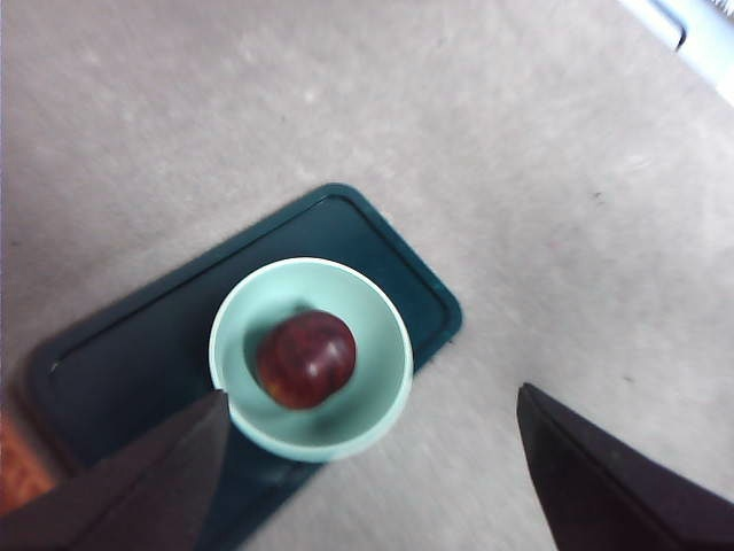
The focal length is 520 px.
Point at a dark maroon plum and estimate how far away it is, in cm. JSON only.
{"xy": [306, 356], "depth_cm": 31.1}
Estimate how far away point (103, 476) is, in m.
0.08
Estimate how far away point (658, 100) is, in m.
0.67
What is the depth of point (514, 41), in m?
0.62
